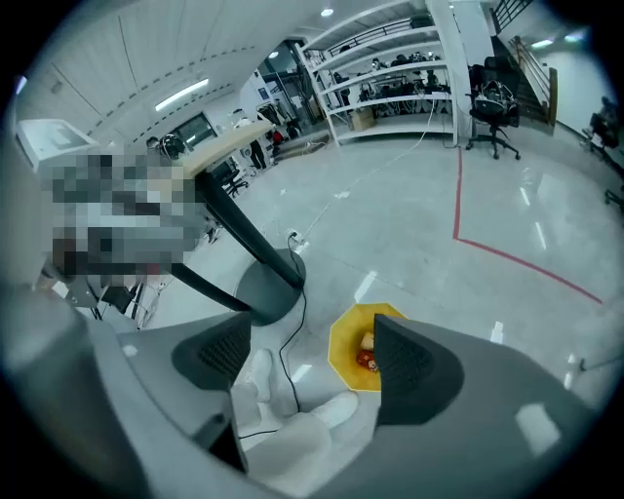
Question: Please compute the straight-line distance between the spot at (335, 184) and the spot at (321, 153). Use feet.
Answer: 5.1 ft

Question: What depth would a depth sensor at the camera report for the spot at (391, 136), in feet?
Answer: 6.2 ft

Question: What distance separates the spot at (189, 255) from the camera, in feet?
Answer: 6.5 ft

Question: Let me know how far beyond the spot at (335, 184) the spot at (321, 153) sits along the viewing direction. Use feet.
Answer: 3.5 ft

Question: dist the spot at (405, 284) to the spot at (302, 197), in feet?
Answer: 4.3 ft

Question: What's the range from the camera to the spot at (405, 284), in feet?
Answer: 2.0 ft

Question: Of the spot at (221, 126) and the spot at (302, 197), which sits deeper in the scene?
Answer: The spot at (221, 126)

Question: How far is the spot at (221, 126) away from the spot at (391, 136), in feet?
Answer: 13.9 ft

